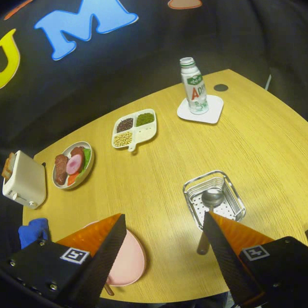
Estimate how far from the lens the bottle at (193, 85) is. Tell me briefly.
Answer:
Roughly 0.360 m.
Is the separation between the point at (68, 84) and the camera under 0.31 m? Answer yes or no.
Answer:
no
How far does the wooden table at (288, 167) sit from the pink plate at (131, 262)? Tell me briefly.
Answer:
Roughly 0.392 m.
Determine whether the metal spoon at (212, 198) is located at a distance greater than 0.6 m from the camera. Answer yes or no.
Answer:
no
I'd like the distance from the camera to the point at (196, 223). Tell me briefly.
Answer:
Depth: 0.245 m.
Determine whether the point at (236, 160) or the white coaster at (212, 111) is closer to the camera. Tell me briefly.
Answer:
The point at (236, 160) sits closer.
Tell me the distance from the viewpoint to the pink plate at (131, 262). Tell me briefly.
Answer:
Its depth is about 0.242 m.
